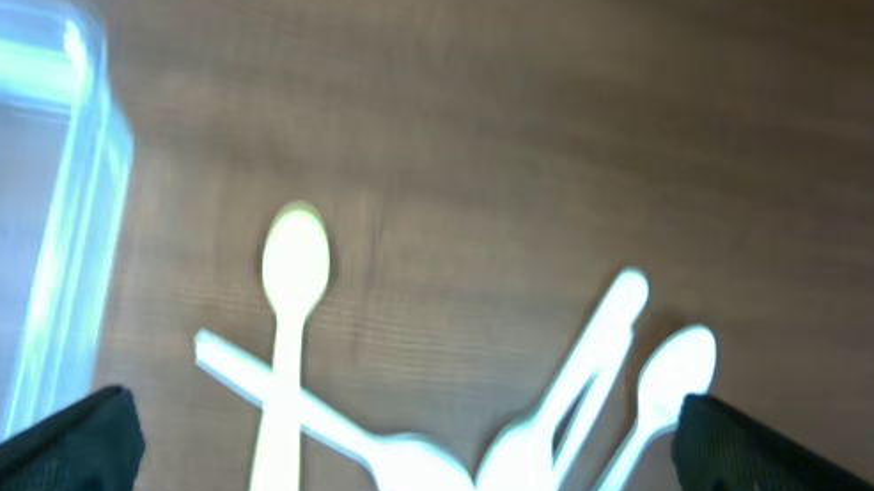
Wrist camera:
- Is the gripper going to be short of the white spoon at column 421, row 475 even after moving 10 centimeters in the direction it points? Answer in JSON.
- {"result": true}
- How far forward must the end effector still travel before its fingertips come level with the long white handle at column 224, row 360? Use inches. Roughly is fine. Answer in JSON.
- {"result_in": 6}
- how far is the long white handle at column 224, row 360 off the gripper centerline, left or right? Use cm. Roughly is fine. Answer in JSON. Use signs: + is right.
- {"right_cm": -9}
